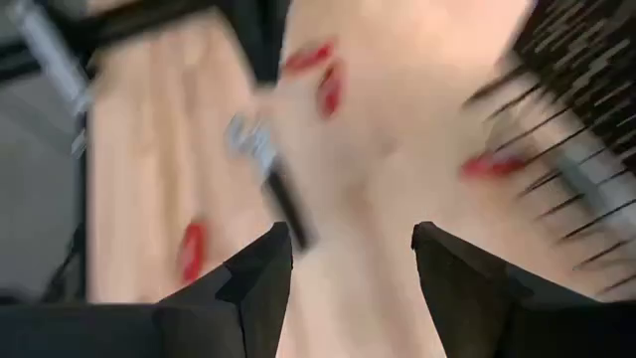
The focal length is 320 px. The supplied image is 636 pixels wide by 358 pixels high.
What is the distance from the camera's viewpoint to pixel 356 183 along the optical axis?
384 millimetres

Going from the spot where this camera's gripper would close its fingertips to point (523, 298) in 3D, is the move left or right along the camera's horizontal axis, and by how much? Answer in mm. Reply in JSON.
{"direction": "right", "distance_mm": 26}

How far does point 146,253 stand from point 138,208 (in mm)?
62

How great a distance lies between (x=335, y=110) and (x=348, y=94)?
2.9cm

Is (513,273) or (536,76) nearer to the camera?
(513,273)

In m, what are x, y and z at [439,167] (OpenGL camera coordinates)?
(0.135, 0.015, -0.375)

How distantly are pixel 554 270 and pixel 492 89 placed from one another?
21.9cm

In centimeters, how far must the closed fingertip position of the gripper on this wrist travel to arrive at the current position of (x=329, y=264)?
25.6

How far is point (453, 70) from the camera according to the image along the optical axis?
0.42 m

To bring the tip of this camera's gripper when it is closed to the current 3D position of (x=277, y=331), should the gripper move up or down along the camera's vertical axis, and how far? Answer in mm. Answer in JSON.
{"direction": "down", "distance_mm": 21}

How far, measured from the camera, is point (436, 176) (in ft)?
1.22

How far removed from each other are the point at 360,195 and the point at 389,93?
14.4 cm

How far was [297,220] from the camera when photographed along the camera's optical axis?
1.233 ft

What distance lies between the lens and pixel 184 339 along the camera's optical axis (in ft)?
0.13

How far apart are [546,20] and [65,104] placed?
64.8 centimetres

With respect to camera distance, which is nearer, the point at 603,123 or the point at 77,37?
the point at 603,123

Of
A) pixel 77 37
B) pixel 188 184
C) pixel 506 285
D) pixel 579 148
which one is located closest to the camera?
pixel 506 285

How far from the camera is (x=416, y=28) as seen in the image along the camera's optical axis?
0.45 m

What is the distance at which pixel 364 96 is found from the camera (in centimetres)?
42.4

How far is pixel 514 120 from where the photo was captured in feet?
1.24

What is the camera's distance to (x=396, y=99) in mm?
416

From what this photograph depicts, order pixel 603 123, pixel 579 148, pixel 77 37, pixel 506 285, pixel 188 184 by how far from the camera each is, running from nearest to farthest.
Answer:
1. pixel 506 285
2. pixel 603 123
3. pixel 579 148
4. pixel 188 184
5. pixel 77 37

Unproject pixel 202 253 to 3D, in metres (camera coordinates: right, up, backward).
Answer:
(-0.145, -0.087, -0.380)

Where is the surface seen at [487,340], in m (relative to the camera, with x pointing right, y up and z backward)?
(0.033, -0.033, -0.065)

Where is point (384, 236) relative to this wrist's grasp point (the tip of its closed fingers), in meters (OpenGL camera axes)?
(0.056, -0.044, -0.248)

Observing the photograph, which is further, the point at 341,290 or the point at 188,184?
the point at 188,184

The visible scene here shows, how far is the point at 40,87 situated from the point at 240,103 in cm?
35.9
